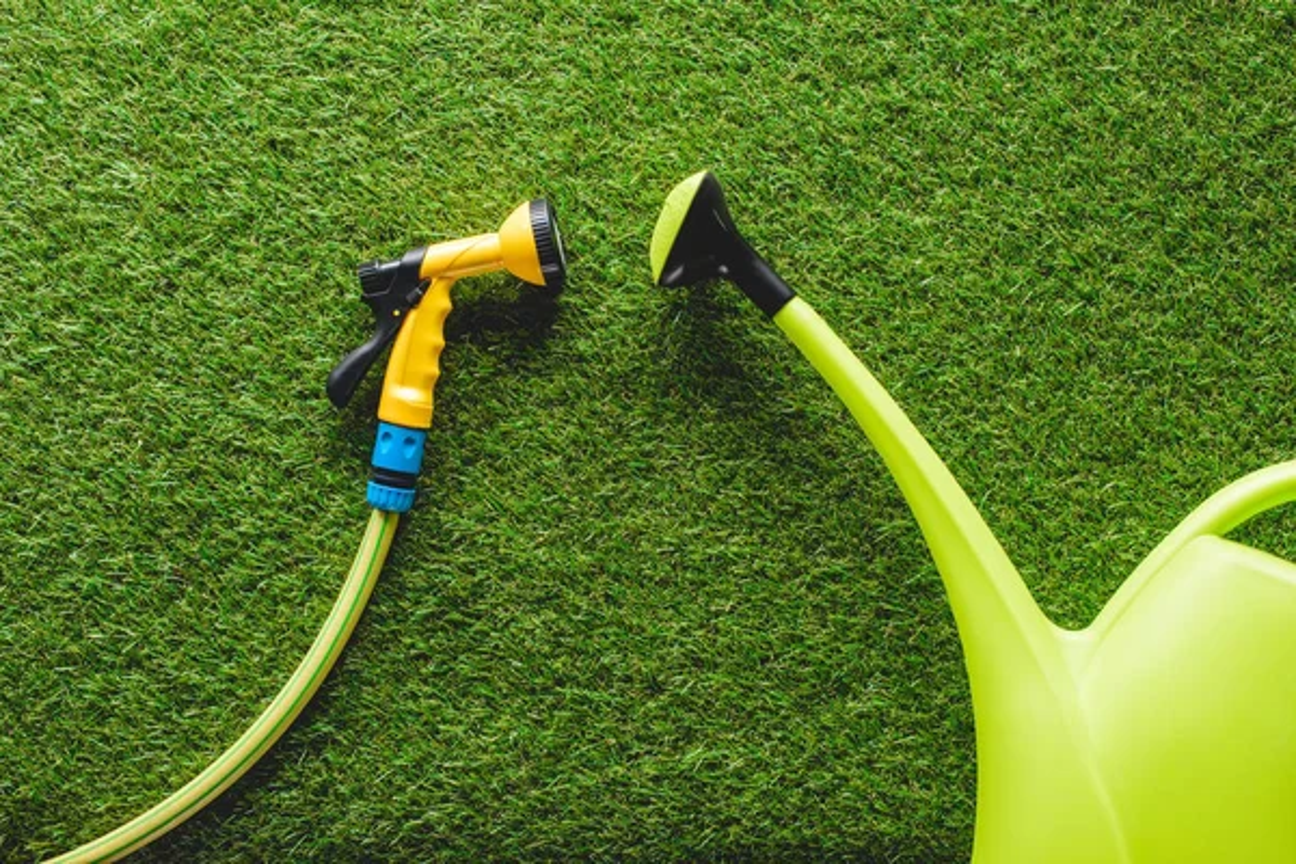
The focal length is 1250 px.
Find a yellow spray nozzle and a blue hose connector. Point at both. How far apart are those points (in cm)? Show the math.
Yellow spray nozzle: at (424, 333), depth ≈ 73.1 cm
Blue hose connector: at (396, 467), depth ≈ 73.0 cm
Gap across the image ≈ 8.0 cm
Depth gap = 73.1 − 73.0 = 0.1 cm
Straight-line distance = √(gap across the image² + depth gap²) = √(8.0² + 0.1²) = 8.0 cm
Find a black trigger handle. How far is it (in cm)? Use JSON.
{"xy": [387, 318], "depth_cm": 73.0}
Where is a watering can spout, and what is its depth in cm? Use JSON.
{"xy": [938, 515], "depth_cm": 69.2}
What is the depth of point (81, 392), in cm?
76.8
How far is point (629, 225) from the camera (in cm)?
77.5
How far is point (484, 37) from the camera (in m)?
0.78
